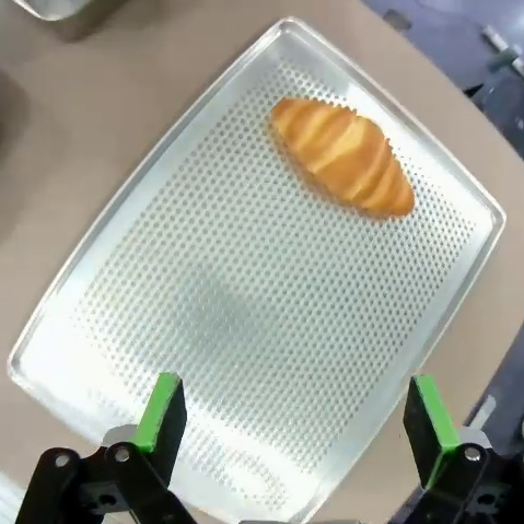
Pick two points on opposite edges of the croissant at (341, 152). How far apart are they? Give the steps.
Actual size: about 14.4 cm
Edges: (273, 106), (414, 202)
Size in pixels = sqrt((414 - 273)^2 + (202 - 106)^2) = 171 px
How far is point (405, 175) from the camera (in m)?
0.328
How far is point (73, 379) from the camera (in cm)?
29.1
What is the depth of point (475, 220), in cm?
38.1
